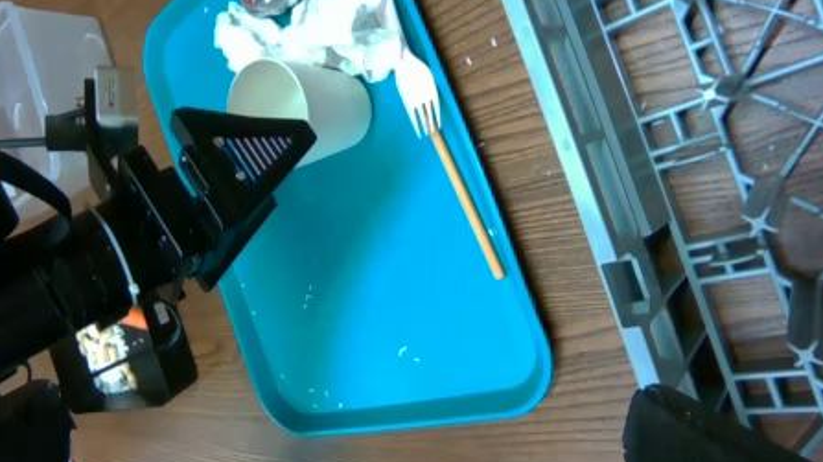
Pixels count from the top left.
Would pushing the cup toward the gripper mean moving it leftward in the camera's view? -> no
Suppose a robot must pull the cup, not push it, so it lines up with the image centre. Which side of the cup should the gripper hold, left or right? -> right
